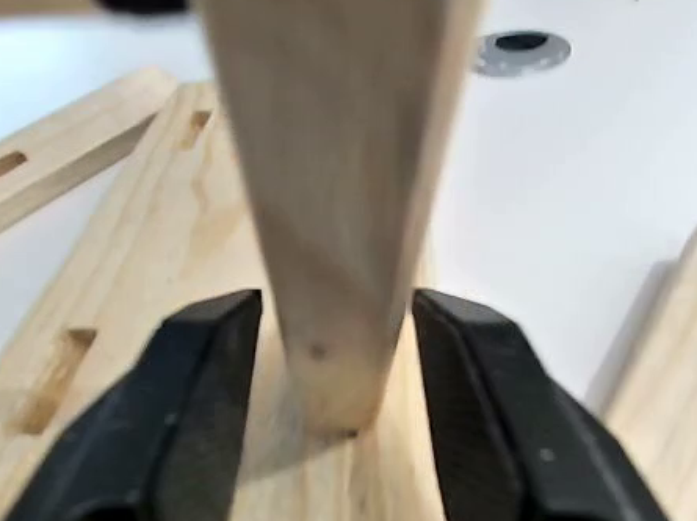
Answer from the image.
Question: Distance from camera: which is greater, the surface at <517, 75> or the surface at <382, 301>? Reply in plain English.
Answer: Ranking the surface at <517, 75> and the surface at <382, 301> by depth, the farther comes out as the surface at <517, 75>.

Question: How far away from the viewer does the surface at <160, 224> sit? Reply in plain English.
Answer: From the viewpoint of this photo, the surface at <160, 224> is 182mm away.

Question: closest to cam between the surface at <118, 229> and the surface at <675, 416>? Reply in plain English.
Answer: Of the two, the surface at <118, 229> and the surface at <675, 416>, the one nearest the camera is the surface at <675, 416>.

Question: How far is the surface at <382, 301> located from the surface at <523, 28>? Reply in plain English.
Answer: As the crow flies, the surface at <382, 301> to the surface at <523, 28> is 307mm.

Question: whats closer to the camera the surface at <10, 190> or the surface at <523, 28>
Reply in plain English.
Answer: Looking at the surface at <10, 190> and the surface at <523, 28>, the camera sits closer to the surface at <10, 190>.

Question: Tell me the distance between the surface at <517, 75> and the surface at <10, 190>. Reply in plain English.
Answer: The actual distance between the surface at <517, 75> and the surface at <10, 190> is close to 270mm.

